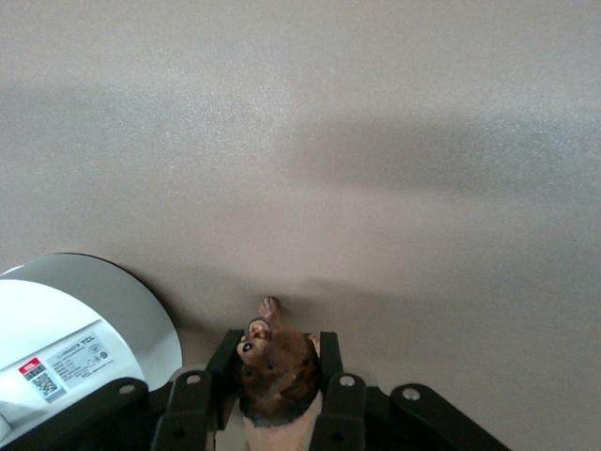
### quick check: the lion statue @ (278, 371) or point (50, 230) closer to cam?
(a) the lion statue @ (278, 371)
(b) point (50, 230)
a

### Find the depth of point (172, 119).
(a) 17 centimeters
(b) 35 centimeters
a

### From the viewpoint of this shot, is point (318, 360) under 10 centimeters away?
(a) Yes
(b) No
b

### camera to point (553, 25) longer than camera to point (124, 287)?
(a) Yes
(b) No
b

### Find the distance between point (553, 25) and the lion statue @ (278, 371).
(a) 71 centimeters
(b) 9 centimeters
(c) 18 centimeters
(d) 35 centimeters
c

